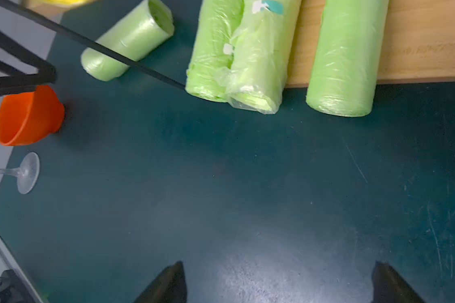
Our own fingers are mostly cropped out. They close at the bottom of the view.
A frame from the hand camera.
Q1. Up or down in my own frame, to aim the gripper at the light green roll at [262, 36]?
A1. Up.

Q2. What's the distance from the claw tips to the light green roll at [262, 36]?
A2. 18.8 centimetres.

